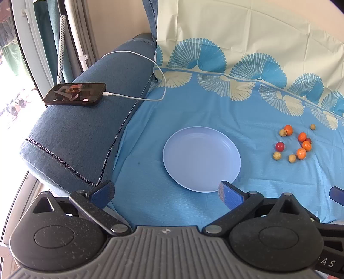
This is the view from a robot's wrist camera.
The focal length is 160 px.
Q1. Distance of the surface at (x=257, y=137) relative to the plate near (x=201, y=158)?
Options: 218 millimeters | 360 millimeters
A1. 218 millimeters

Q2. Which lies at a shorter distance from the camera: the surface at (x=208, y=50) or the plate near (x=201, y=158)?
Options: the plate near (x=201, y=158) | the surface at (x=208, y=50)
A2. the plate near (x=201, y=158)

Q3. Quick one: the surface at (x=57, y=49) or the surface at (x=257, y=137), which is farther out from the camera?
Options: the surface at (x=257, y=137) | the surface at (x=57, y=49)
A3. the surface at (x=57, y=49)

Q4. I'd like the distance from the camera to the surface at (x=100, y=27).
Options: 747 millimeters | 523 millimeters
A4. 747 millimeters

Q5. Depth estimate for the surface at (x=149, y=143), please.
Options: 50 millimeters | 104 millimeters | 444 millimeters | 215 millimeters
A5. 444 millimeters

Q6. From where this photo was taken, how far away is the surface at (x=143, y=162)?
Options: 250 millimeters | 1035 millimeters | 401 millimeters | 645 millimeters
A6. 401 millimeters

